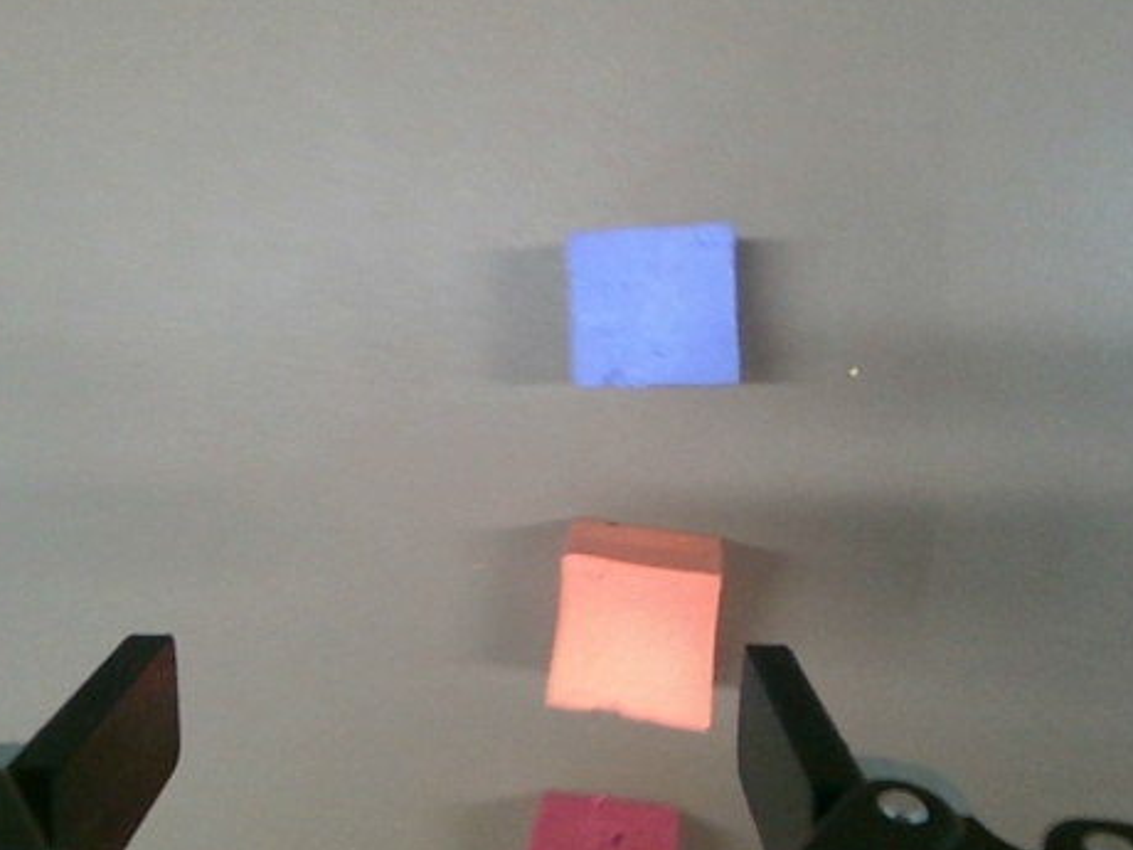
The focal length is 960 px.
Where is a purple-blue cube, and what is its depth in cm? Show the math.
Location: (651, 289)
Edges: (572, 309), (734, 302)
Size in the image = sqrt((734 - 572)**2 + (309 - 302)**2) = 162 px
Physical size ~ 6.0 cm
Depth = focal length * physical size / size in the image = 960 * 6.0 / 162 = 35.6 cm
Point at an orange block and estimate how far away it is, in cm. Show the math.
Location: (641, 590)
Edges: (560, 614), (714, 633)
Size in the image = sqrt((714 - 560)**2 + (633 - 614)**2) = 155 px
Physical size ~ 5.8 cm
Depth = focal length * physical size / size in the image = 960 * 5.8 / 155 = 35.9 cm
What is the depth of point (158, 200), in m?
0.446
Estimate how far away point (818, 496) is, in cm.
40.5
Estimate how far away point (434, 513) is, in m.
0.432
